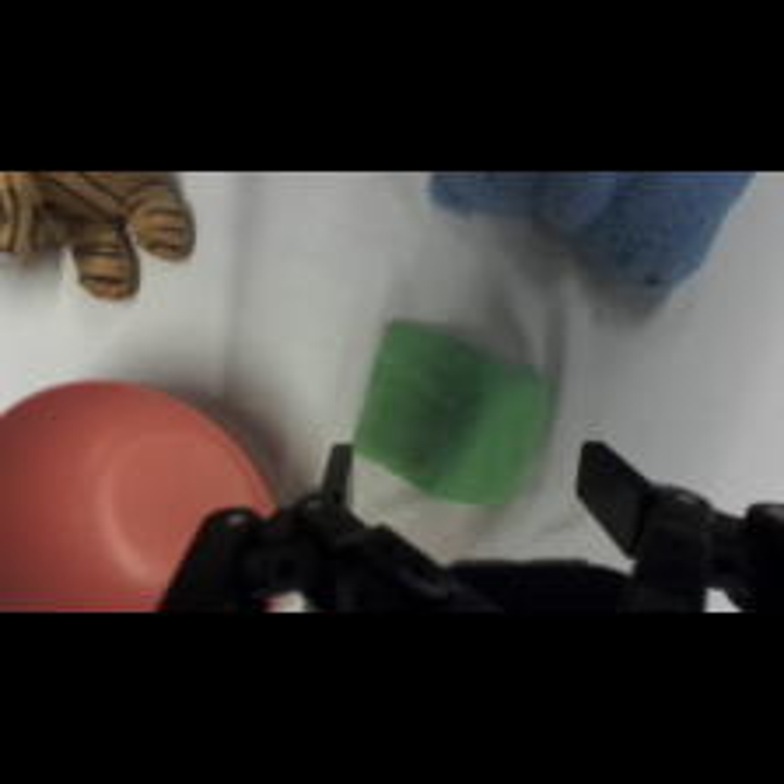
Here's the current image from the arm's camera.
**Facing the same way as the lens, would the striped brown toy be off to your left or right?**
left

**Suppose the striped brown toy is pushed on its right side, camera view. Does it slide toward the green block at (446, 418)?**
no

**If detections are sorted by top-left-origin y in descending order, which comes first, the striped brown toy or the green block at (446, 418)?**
the green block

